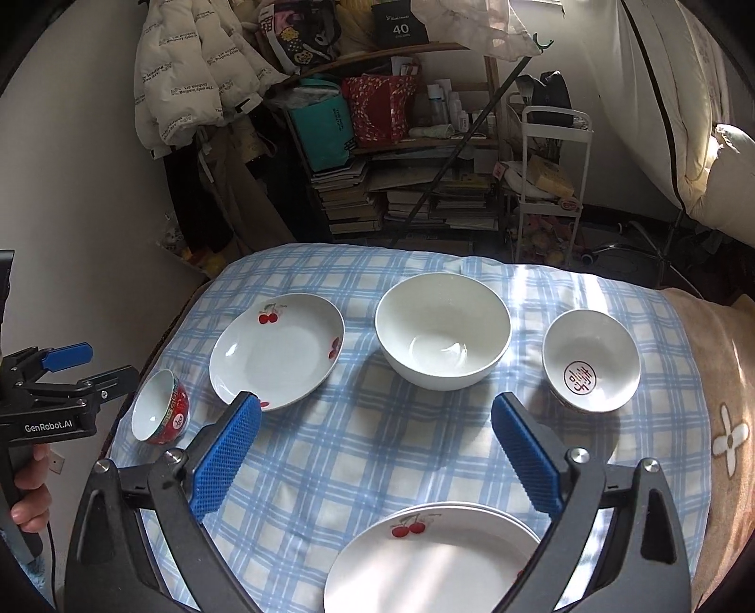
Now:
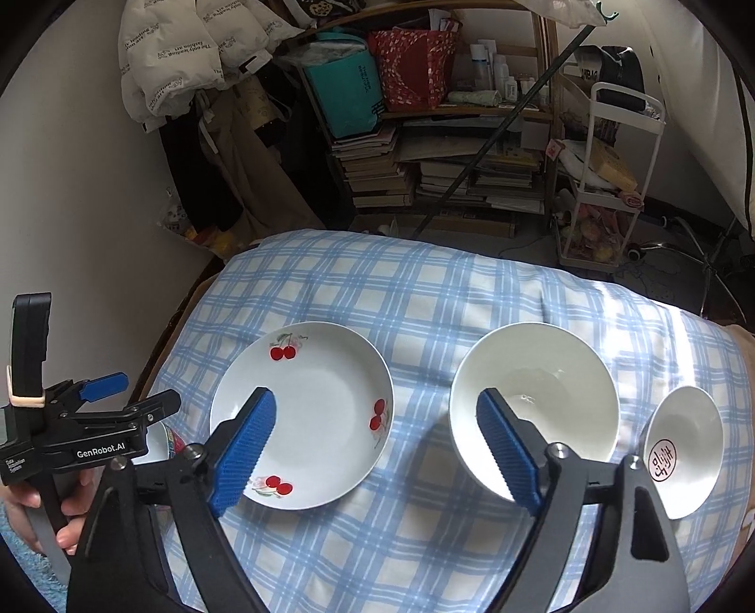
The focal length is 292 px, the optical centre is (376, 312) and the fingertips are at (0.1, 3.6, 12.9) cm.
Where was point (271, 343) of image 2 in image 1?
[260, 311]
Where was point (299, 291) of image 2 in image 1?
[282, 279]
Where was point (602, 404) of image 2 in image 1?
[493, 323]
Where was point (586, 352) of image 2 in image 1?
[480, 288]
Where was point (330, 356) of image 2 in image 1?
[302, 317]
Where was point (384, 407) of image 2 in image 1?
[338, 342]
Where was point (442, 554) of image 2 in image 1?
[384, 450]
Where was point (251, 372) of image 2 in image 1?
[243, 333]
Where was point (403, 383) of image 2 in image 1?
[354, 330]
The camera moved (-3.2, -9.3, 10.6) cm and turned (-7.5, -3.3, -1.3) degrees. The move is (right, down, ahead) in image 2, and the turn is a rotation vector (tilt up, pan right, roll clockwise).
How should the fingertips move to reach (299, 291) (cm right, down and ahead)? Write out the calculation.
Same point in image 1: (282, 279)
Lens distortion: small
Without the rotation = (282, 279) rotated by (7.5, 3.3, 1.3) degrees = (299, 238)
Shift in y = 238 - 291 = -53 px
Pixels from centre = 238 - 312 = -74 px
Depth = (focal length · move down - pixels from centre · move ahead) / shift = (292 · (-9.3) - (-74) · 10.6) / (-53) = (-2715.6 - (-784.4)) / (-53) = -1931.2 / (-53) = 36.4 cm
Right of the camera ≈ -9.8 cm
Down from the camera ≈ -2.8 cm
From the fingertips = (right, down, depth) - fingertips = (-9.8, -2.8, 36.4) - (0.1, 3.6, 12.9) = (-9.9, -6.4, 23.5) cm
Between the fingers? no
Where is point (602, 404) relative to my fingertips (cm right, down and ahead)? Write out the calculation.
Same point in image 1: (493, 323)
Lens distortion: too large to triangulate
Depth by eye ≈ 16.5 cm
Right of the camera ≈ 17.2 cm
Down from the camera ≈ 7.0 cm
From the fingertips = (right, down, depth) - fingertips = (17.2, 7.0, 16.5) - (0.1, 3.6, 12.9) = (17.1, 3.4, 3.6) cm
Between the fingers? no
